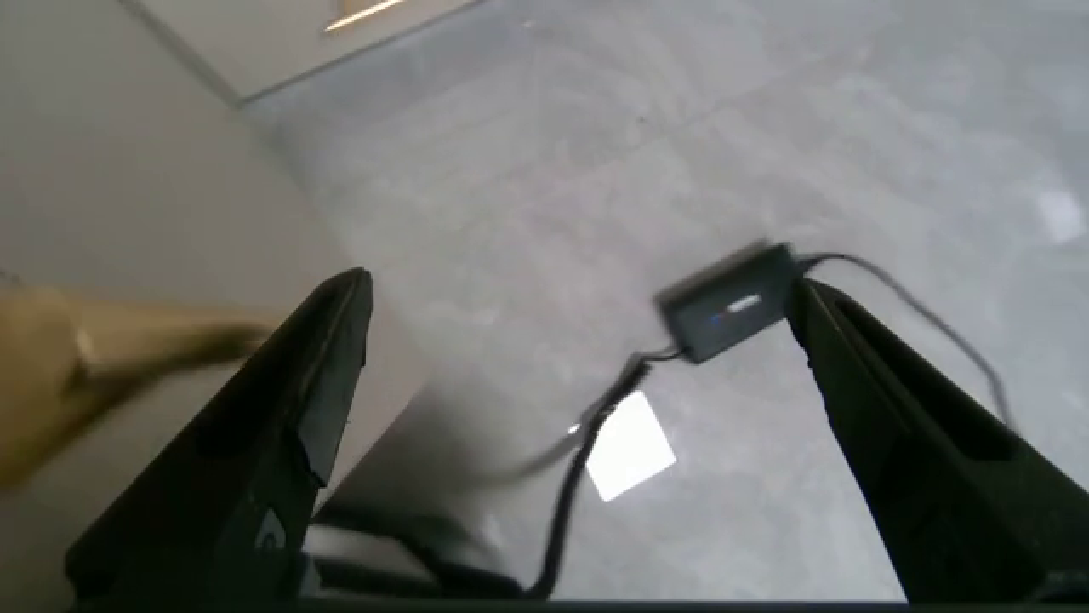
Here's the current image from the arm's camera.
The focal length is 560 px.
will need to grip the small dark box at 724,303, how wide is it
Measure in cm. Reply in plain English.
To grasp the small dark box at 724,303, the gripper must open about 11.6 cm.
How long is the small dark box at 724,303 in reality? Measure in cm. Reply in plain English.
The actual length of the small dark box at 724,303 is close to 22.7 cm.
